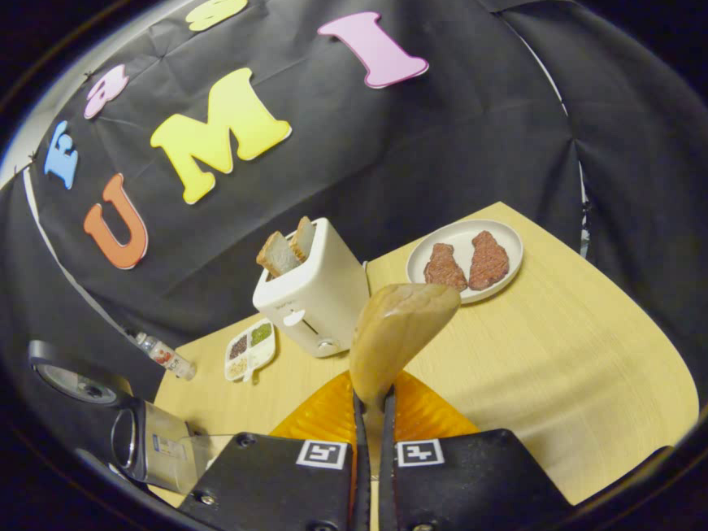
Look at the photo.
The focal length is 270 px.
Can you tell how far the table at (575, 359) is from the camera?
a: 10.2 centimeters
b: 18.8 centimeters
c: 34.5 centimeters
b
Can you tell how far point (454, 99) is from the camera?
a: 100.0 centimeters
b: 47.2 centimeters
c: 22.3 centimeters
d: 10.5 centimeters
b
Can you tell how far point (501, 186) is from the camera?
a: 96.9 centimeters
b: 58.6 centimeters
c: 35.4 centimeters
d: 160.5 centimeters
b
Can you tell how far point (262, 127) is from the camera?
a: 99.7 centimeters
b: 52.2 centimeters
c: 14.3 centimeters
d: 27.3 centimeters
b
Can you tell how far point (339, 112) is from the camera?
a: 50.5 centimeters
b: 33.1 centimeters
a
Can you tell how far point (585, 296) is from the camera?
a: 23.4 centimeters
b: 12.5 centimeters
a
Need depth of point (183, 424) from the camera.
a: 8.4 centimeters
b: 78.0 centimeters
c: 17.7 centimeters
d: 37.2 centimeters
d
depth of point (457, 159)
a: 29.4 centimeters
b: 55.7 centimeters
b
